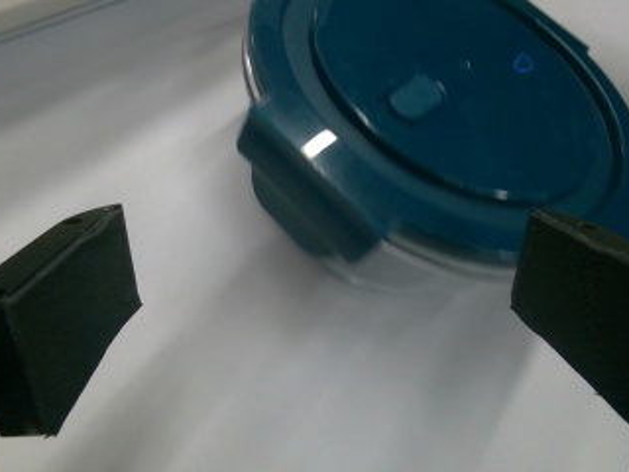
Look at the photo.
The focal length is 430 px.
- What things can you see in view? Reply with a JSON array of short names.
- ["round container with a blue lid", "white surface", "two black gripper fingers"]
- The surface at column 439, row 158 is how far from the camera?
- The z-distance from the camera to the surface at column 439, row 158 is 127 millimetres.
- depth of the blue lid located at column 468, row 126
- Seen from the camera, the blue lid located at column 468, row 126 lies at a depth of 138 millimetres.
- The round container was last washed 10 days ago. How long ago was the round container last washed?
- 10 days ago
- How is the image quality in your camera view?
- The image is somewhat soft and grainy, with a bright glare spot on the shiny plastic.
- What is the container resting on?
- A white surface
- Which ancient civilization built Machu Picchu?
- Machu Picchu was built by the Inca civilization in the 15th century.
